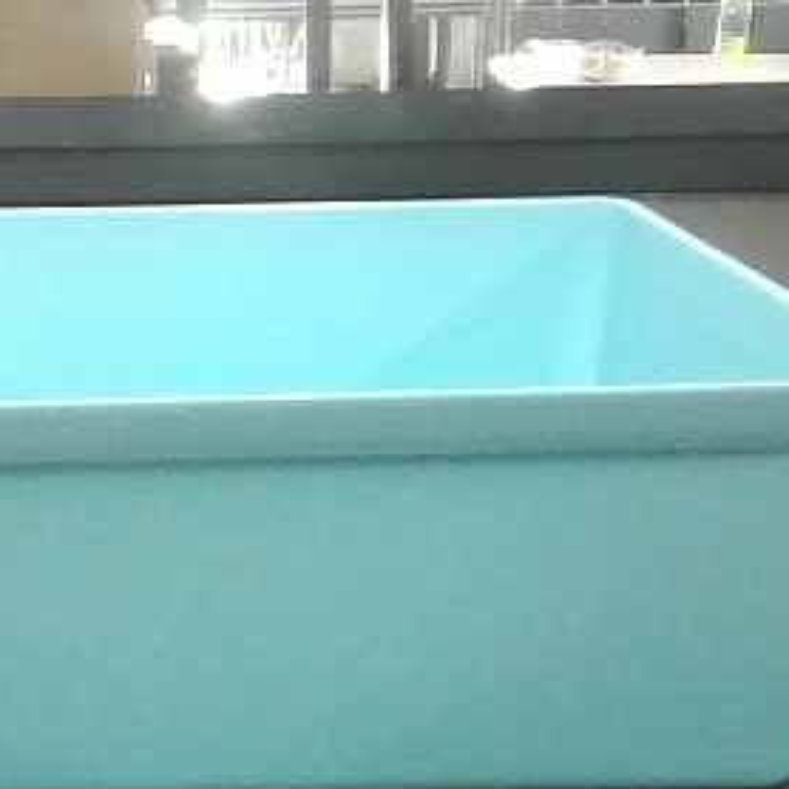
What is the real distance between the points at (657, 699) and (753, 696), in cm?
2.2
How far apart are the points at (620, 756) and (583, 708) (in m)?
0.016
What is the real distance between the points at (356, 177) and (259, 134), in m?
0.081
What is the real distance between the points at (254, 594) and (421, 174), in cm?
83.5
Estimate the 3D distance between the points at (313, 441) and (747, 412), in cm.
8.8
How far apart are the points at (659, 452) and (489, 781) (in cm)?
8.5
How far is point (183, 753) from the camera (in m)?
0.322
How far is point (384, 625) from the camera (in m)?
0.306
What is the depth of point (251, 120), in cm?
105.1
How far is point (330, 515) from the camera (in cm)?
29.6
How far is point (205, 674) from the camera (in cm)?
31.4
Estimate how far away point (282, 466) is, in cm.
29.2
